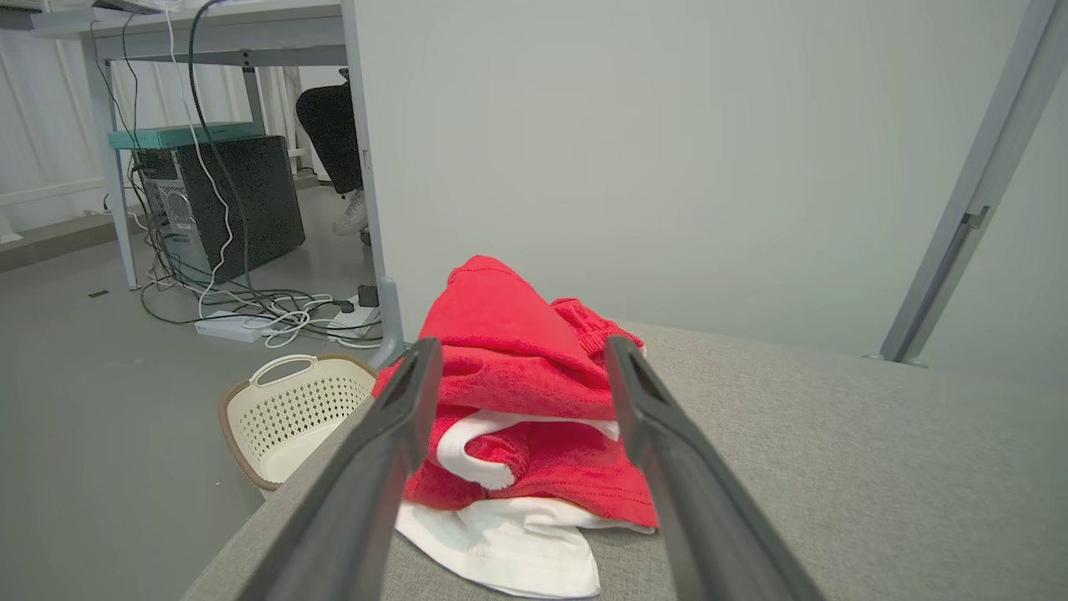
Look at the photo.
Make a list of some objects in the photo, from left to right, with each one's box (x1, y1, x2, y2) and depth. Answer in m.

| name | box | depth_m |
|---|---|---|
| teal box | [108, 122, 264, 149] | 1.147 |
| black computer tower | [135, 136, 305, 281] | 1.309 |
| white power strip | [194, 311, 271, 342] | 1.159 |
| white plastic basket | [219, 355, 377, 491] | 0.755 |
| white power strip | [327, 296, 380, 342] | 1.247 |
| red and white garment | [398, 256, 657, 598] | 0.255 |

